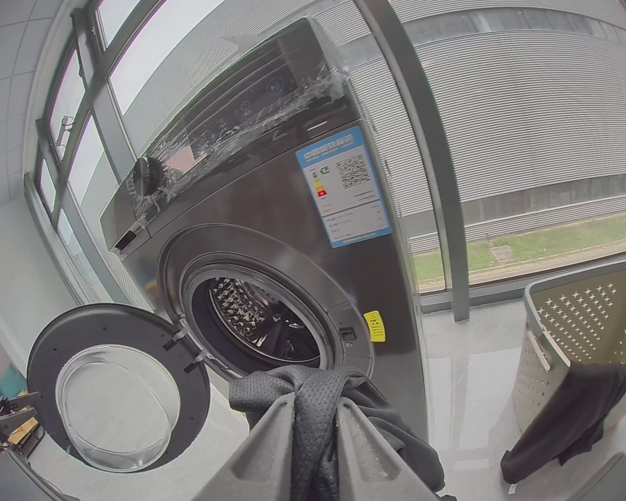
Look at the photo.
Query: How far off is the spot at (158, 230) from whoever took this picture? Tell me briefly.
Result: 33 centimetres or so.
Query: For the spot at (204, 200) and the spot at (371, 146), whose distance to the camera is larger? Answer in a sentence.
Result: I'd go with the spot at (204, 200).
Query: In three-dimensional space, how far apart are the spot at (161, 425) and the spot at (371, 146)? Tell me briefly.
Result: ~67 centimetres
Query: Estimate the true distance between the spot at (204, 200) and the spot at (328, 275). Answer in a sentence.
Result: That's roughly 19 centimetres.
